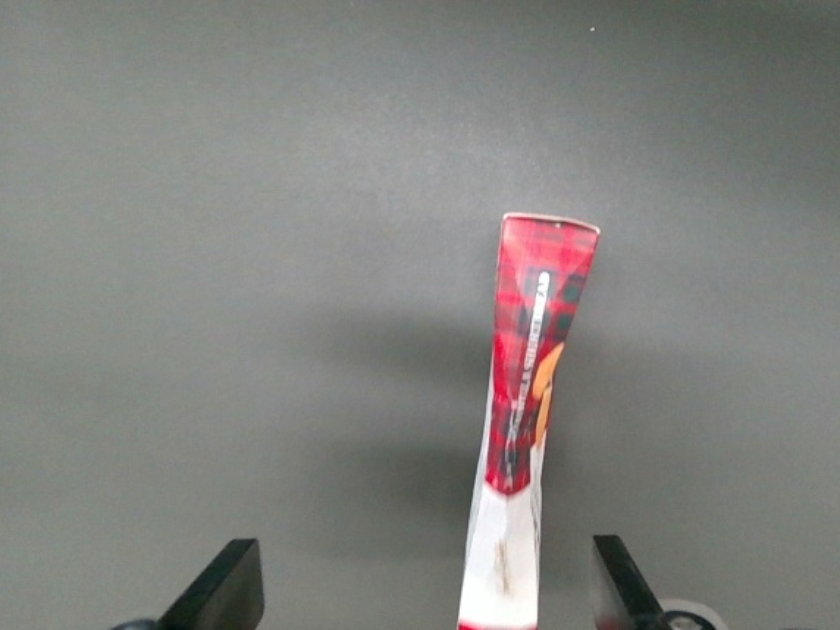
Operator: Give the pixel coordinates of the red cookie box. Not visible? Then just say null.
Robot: (x=522, y=425)
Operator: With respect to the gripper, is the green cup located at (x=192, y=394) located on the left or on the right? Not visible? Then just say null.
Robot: null
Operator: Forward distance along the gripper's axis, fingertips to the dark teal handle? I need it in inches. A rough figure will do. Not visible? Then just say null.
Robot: null
